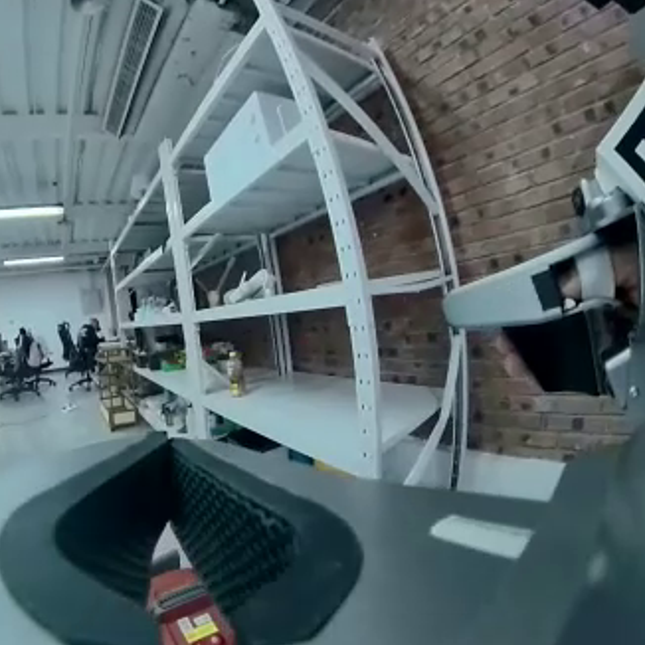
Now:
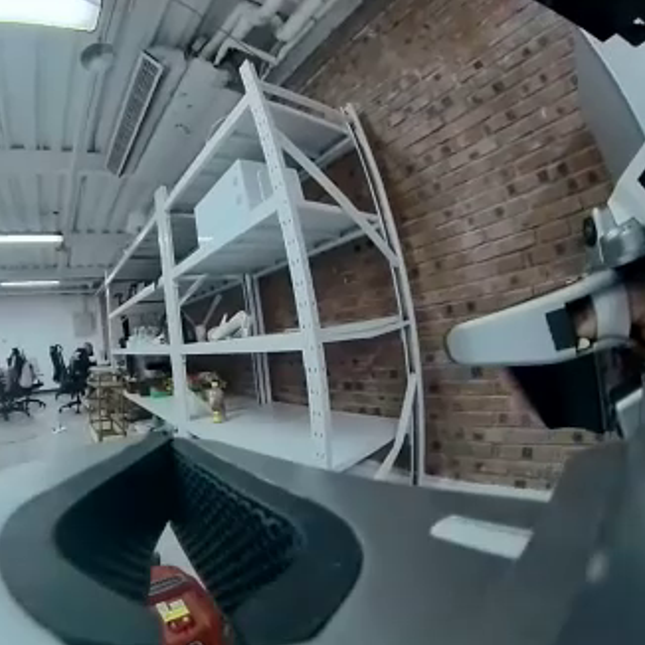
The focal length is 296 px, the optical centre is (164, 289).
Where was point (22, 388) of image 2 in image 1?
[31, 368]
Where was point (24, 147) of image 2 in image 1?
[17, 112]
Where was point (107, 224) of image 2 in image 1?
[110, 194]
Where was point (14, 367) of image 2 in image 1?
[22, 346]
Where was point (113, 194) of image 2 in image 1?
[114, 160]
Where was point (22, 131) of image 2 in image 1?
[14, 94]
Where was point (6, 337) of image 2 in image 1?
[13, 317]
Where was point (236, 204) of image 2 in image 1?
[254, 143]
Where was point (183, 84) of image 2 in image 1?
[184, 28]
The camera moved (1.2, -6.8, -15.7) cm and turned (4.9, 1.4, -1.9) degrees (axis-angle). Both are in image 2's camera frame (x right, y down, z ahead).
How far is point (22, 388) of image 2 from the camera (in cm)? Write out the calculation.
Match in image 1: (31, 368)
Lens distortion: too large to triangulate
Depth by eye ≈ 467.9 cm
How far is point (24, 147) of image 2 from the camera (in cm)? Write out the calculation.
Match in image 1: (17, 112)
Lens distortion: too large to triangulate
Depth by eye ≈ 248.4 cm
